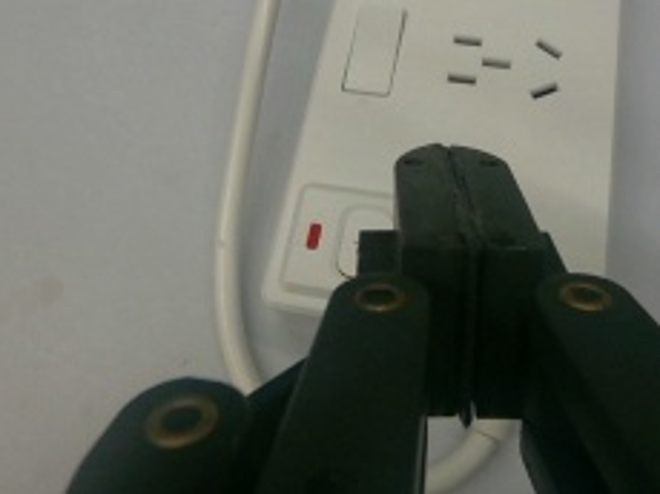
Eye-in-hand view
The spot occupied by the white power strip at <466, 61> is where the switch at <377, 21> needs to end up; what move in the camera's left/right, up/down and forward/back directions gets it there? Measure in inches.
right 1.0, then down 0.5, then back 0.3
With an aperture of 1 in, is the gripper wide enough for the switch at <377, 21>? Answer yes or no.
Yes
